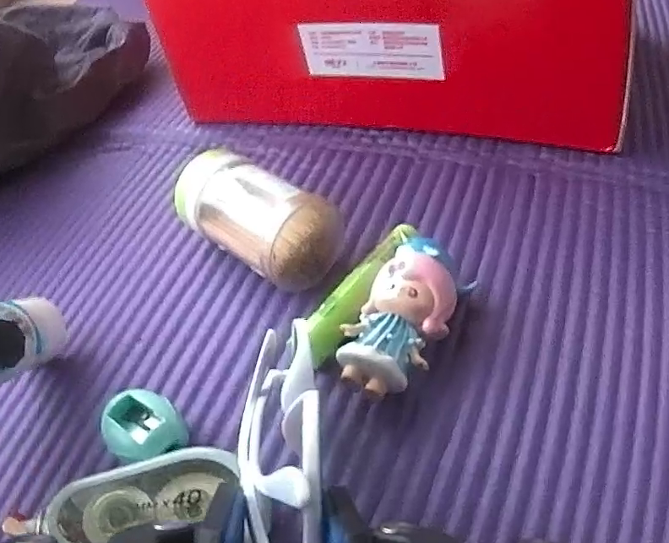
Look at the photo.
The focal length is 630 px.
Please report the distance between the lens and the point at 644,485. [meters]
about 0.197 m
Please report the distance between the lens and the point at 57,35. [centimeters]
about 51.7 cm
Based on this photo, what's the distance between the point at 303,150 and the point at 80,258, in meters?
about 0.146 m
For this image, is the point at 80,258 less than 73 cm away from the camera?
yep
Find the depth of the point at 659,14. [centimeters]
about 45.5 cm
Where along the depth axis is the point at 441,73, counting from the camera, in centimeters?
about 33.0 cm
